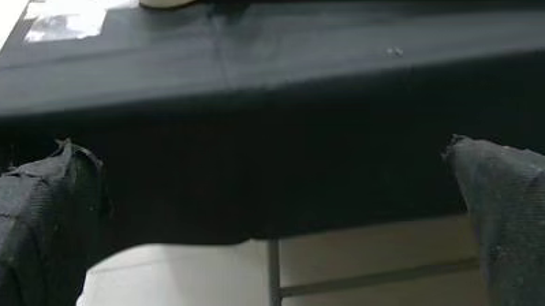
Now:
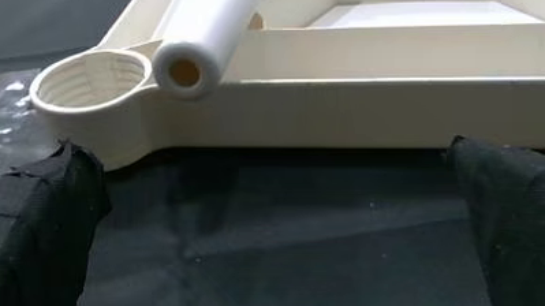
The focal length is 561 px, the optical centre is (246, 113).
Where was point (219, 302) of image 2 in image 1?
[237, 48]
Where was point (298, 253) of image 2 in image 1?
[282, 32]
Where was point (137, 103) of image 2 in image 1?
out of view
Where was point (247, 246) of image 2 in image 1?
[254, 30]
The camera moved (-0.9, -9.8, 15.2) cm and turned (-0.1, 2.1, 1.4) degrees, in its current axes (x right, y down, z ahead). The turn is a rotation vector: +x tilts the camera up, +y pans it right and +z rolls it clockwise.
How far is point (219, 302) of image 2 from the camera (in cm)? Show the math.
Same point in image 1: (237, 48)
Lens distortion: small
Without the rotation = (237, 48) rotated by (0.1, -2.1, -1.4) degrees = (215, 47)
Parallax in y = 47 - 302 = -255 px
Pixels from centre = 47 - 113 = -66 px
Depth = (focal length × move down - pixels from centre × move ahead) / parallax = (561 × (-9.8) - (-66) × 15.2) / (-255) = (-5497.8 - (-1003.2)) / (-255) = -4494.6 / (-255) = 17.6 cm
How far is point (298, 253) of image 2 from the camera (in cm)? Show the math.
Same point in image 1: (282, 32)
Lens distortion: small
Without the rotation = (282, 32) rotated by (0.1, -2.1, -1.4) degrees = (259, 31)
Parallax in y = 31 - 253 = -222 px
Pixels from centre = 31 - 113 = -82 px
Depth = (focal length × move down - pixels from centre × move ahead) / parallax = (561 × (-9.8) - (-82) × 15.2) / (-222) = (-5497.8 - (-1246.4)) / (-222) = -4251.4 / (-222) = 19.2 cm
